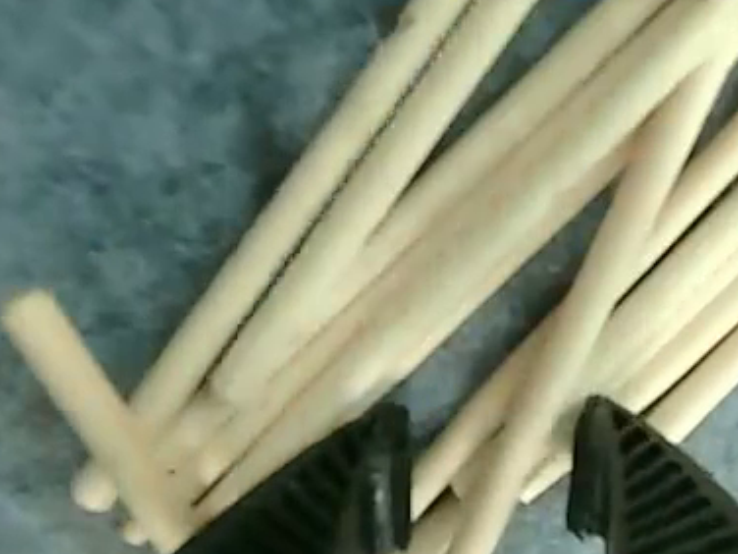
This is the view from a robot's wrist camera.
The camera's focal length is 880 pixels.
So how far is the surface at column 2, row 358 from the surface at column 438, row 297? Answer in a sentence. Measured point to point, the surface at column 2, row 358 and the surface at column 438, row 297 are 4.9 cm apart.
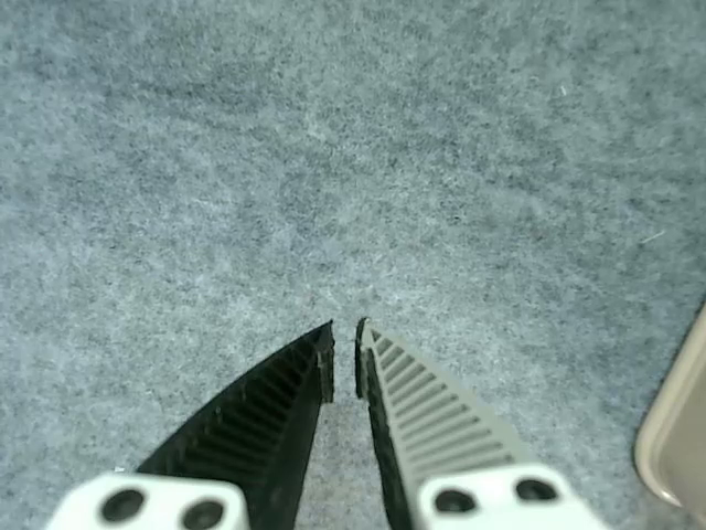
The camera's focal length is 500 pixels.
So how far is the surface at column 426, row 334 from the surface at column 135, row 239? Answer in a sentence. Measured point to point, the surface at column 426, row 334 and the surface at column 135, row 239 are 9.0 cm apart.
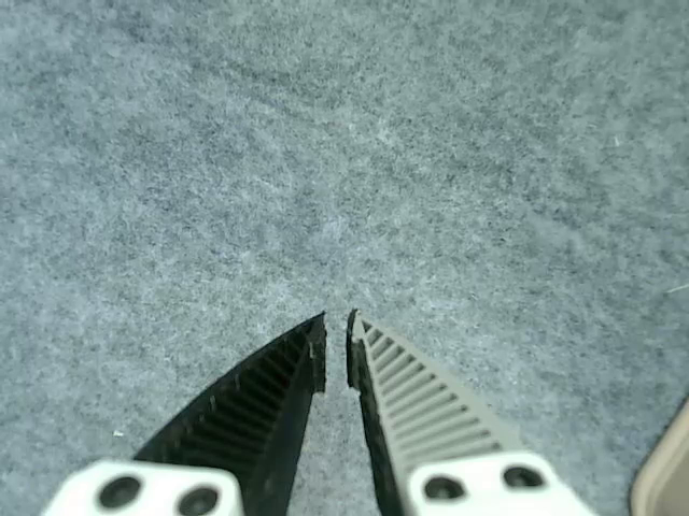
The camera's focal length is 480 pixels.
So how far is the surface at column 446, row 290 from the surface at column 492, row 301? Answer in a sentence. Measured point to point, the surface at column 446, row 290 and the surface at column 492, row 301 are 1.4 cm apart.
